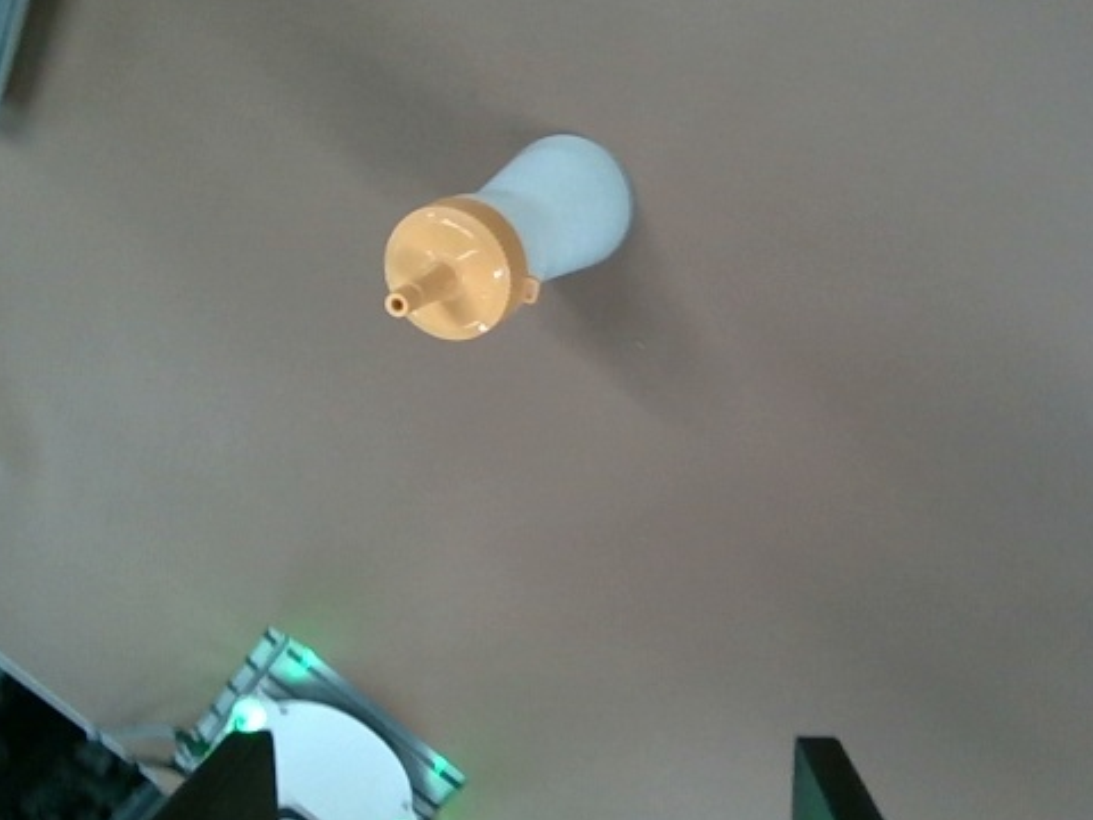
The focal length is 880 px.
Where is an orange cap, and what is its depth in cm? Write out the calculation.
Pixel: (461, 276)
Opposite edges: (386, 300), (521, 240)
Size in the image = sqrt((521 - 386)^2 + (300 - 240)^2) = 148 px
Actual size: about 5.7 cm
Depth = focal length * actual size / size in the image = 880 * 5.7 / 148 = 33.9 cm
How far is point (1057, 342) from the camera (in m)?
0.441
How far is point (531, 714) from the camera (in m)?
0.645
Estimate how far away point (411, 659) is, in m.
0.656
